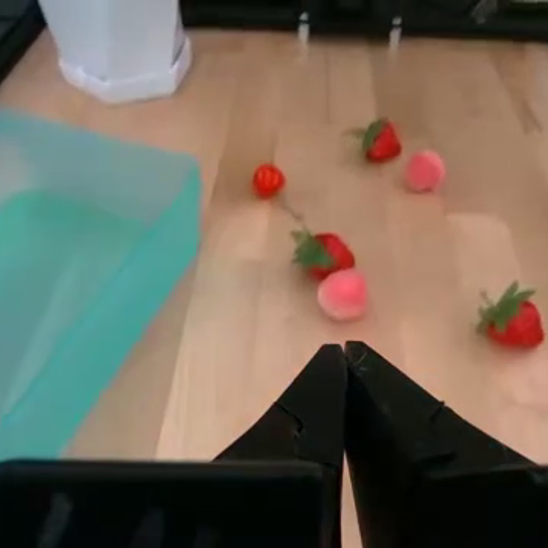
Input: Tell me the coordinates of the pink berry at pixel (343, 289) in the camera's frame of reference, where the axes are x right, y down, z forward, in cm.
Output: [2.9, 0.7, 31.4]
